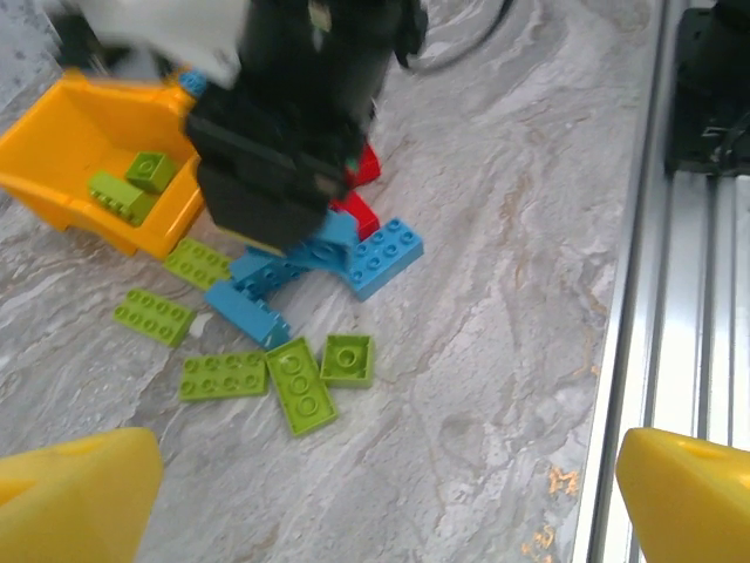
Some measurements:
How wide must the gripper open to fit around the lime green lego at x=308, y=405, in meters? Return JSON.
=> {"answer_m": 0.029}
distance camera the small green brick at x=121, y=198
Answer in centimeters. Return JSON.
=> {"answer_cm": 39.7}
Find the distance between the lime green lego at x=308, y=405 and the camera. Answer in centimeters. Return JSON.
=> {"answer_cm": 30.7}
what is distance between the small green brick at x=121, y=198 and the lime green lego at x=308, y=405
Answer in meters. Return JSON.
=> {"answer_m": 0.252}
